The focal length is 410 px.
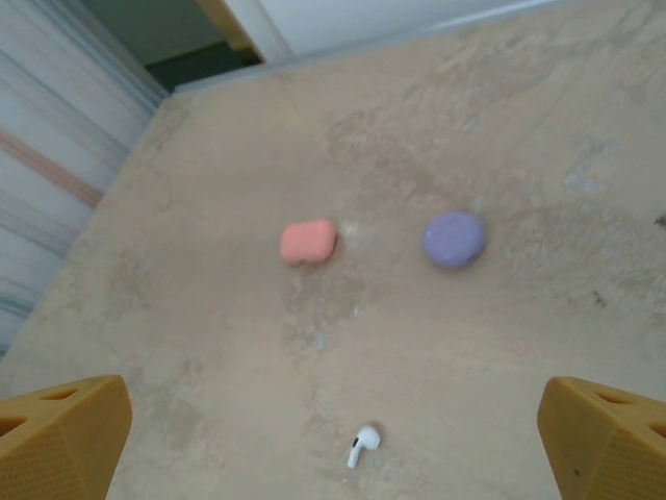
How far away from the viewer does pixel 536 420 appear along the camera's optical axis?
0.853 ft

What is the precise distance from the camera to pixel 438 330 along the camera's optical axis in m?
0.320

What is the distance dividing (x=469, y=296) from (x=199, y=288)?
1.008 ft

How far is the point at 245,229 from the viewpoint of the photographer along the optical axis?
0.492m

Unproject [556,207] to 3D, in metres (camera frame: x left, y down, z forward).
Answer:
(-0.179, -0.031, 0.323)

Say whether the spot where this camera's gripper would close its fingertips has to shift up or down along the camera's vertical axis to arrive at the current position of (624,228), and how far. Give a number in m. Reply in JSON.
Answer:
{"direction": "up", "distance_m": 0.047}

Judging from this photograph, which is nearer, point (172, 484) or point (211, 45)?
point (172, 484)

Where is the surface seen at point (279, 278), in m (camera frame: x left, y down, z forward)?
(0.053, 0.032, 0.427)

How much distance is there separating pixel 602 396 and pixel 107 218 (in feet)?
2.418

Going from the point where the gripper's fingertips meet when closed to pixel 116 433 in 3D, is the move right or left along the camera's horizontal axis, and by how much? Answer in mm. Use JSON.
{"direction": "left", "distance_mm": 48}

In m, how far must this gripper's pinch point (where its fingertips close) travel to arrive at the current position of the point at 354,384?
0.250

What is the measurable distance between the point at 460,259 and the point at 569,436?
0.248 metres

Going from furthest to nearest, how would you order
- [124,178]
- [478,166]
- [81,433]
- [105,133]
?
[105,133] > [124,178] > [478,166] > [81,433]

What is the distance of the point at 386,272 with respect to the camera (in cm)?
36.8

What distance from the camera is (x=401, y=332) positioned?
0.333 meters

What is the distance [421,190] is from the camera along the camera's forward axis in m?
0.395

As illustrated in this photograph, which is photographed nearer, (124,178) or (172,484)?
(172,484)

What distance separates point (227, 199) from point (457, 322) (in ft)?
1.136

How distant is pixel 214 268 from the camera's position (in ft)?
1.585

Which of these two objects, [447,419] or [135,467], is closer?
[447,419]

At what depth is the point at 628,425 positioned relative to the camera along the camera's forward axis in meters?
0.069

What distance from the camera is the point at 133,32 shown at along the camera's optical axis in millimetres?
3008

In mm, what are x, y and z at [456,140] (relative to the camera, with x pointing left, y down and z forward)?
(-125, -106, 405)

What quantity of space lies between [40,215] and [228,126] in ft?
1.234

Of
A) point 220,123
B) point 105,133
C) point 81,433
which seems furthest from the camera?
point 105,133

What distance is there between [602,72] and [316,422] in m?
0.393

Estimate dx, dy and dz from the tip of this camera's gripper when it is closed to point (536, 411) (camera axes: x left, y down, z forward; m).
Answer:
(-0.132, 0.072, 0.169)
